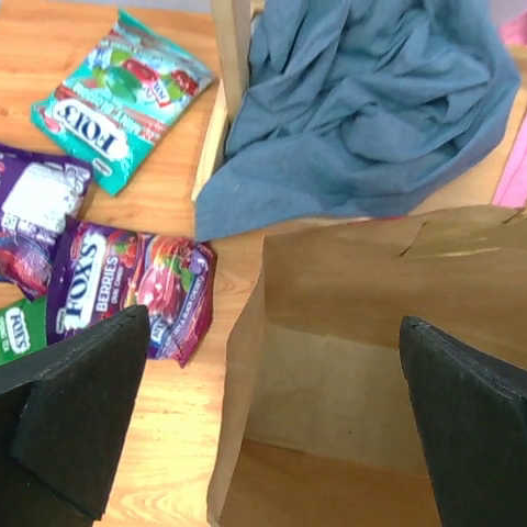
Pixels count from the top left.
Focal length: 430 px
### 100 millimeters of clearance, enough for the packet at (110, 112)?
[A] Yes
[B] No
[B] No

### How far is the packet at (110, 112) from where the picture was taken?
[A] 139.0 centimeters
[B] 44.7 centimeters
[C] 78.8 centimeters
[B] 44.7 centimeters

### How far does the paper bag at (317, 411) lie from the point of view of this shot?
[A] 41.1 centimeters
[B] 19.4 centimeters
[A] 41.1 centimeters

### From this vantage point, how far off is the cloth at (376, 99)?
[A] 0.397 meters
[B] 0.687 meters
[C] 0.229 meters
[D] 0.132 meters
[A] 0.397 meters

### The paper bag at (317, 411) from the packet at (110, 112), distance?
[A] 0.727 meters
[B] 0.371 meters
[B] 0.371 meters

